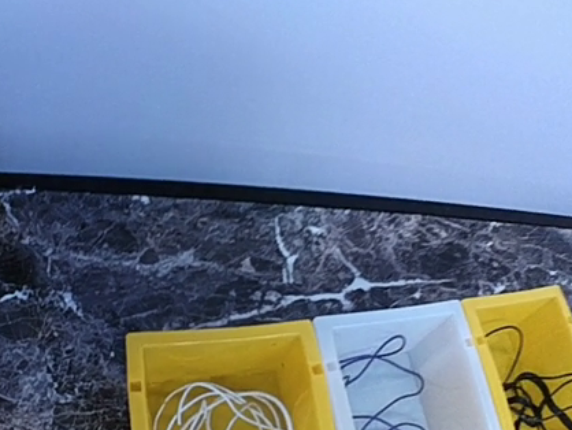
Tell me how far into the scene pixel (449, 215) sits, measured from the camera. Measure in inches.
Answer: 20.1 in from the camera.
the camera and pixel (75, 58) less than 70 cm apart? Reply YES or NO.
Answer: YES.
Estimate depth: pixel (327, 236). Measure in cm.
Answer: Close to 44.8 cm.
